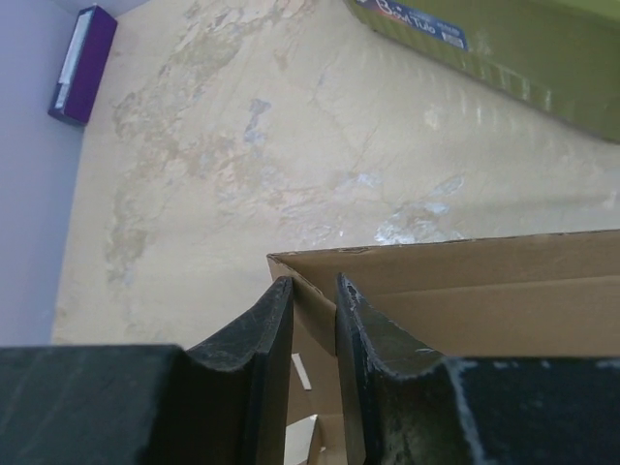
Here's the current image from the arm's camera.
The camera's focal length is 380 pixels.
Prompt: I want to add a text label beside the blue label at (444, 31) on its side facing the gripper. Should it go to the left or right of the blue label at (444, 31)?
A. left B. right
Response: A.

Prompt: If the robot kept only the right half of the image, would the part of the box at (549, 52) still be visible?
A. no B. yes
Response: B.

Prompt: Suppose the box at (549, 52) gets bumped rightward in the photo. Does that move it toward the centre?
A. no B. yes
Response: A.

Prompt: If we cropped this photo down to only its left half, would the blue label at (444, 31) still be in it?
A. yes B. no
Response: B.

